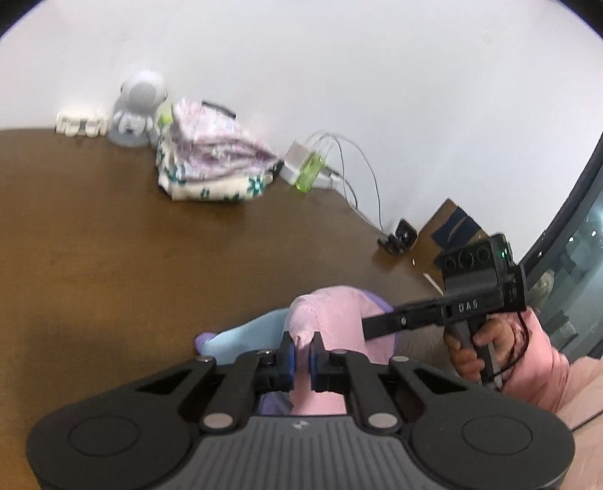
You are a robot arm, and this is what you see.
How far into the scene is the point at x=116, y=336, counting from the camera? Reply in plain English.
0.165 m.
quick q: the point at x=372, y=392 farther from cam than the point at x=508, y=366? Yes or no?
No
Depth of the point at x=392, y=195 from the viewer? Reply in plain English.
I'd estimate 1.108 m.
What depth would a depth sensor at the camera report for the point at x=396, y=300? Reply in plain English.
The depth is 0.440 m.
